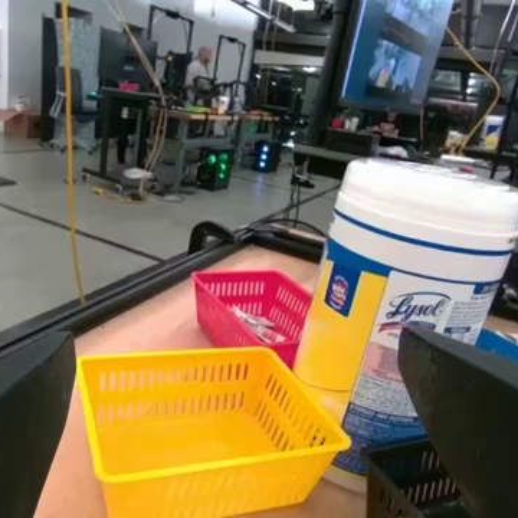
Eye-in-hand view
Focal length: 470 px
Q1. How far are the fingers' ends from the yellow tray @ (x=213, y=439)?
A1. around 255 millimeters

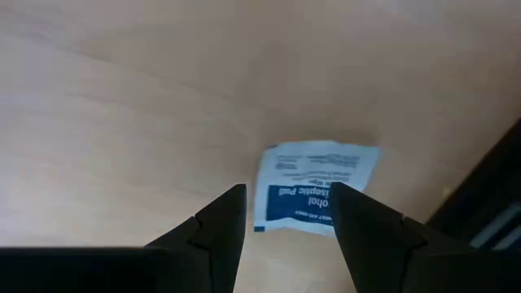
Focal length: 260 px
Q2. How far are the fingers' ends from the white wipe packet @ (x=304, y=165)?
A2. around 16 millimeters

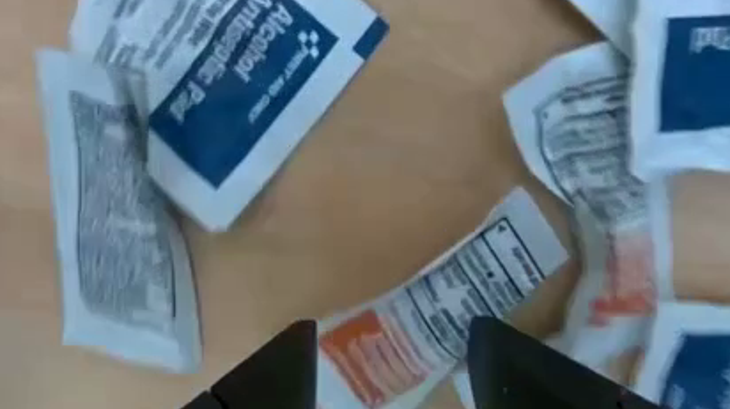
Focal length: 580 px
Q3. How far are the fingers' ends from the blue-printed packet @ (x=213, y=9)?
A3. around 69 millimeters

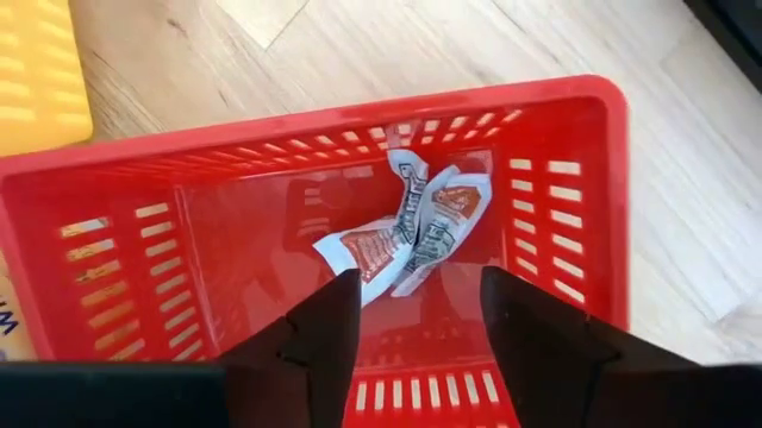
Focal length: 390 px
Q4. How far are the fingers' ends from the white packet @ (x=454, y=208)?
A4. around 37 millimeters

